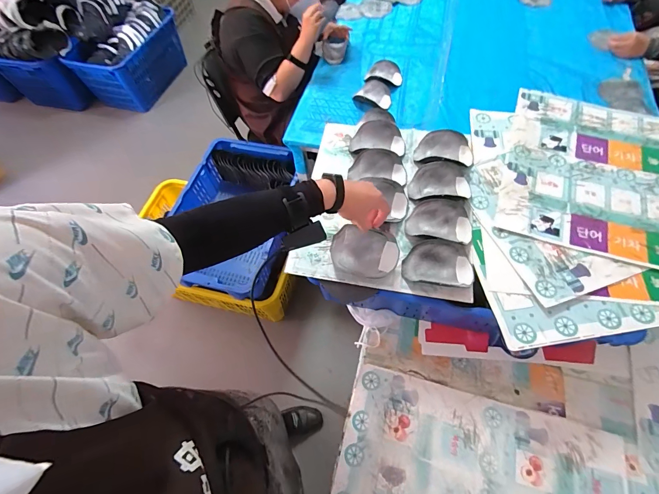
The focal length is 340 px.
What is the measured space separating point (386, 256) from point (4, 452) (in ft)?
1.966

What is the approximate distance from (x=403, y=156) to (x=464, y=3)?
4.107 feet

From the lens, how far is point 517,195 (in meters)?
0.794

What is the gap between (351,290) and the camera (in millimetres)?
722

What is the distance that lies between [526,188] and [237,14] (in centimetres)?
114.6

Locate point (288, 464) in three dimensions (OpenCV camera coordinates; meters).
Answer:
(-0.088, 0.470, 0.736)

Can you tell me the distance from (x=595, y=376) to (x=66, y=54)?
301.9cm

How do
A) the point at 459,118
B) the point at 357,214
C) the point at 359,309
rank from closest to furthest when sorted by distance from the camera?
1. the point at 357,214
2. the point at 359,309
3. the point at 459,118

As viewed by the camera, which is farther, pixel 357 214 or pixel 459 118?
pixel 459 118

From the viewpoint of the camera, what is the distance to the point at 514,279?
27.58 inches

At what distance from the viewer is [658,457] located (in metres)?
0.673

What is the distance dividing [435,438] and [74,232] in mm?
736

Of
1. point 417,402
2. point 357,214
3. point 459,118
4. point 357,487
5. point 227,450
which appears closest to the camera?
point 227,450

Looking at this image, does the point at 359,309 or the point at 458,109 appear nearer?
the point at 359,309

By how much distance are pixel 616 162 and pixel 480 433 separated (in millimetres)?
722

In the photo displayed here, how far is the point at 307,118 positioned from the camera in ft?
4.039

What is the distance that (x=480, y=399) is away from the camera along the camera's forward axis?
74.3cm

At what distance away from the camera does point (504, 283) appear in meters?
0.699

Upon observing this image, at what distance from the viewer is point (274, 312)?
1.487 meters

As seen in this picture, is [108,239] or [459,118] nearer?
[108,239]

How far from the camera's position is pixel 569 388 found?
0.746 metres

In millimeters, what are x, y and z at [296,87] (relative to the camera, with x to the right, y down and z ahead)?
(-134, -644, 1375)

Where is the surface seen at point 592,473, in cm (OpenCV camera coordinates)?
(50.9, 43.9, 66.1)
